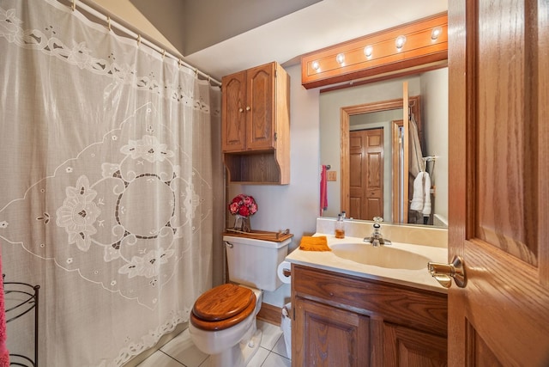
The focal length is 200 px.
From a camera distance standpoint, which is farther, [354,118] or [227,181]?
[227,181]

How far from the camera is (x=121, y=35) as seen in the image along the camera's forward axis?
120 cm

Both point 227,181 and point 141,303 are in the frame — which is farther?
point 227,181

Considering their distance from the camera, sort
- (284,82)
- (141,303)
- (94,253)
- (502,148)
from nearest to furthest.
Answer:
(502,148)
(94,253)
(141,303)
(284,82)

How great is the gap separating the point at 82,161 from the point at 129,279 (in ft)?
2.30

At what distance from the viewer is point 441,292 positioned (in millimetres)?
731

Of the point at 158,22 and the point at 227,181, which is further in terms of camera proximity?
the point at 227,181

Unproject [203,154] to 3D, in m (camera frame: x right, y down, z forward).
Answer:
(-0.58, -0.24, 1.62)

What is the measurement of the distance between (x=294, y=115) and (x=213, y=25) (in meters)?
0.81

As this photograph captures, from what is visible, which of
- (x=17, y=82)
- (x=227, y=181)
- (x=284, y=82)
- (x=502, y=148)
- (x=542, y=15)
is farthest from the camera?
(x=227, y=181)

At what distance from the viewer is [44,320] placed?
0.88 m

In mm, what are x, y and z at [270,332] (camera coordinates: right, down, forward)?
(-30, 1166, 1559)

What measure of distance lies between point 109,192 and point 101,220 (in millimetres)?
153

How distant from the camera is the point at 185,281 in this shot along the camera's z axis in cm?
147

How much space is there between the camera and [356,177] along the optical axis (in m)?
1.35

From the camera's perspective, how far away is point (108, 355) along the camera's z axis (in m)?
1.07

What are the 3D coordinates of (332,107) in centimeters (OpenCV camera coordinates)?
(42, -55, 143)

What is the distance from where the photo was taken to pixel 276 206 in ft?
5.43

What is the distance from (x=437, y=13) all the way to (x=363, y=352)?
1711 millimetres

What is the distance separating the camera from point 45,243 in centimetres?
88

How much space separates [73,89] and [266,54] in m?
1.13

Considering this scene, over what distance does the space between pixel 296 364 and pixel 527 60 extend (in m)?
1.32

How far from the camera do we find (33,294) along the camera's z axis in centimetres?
86
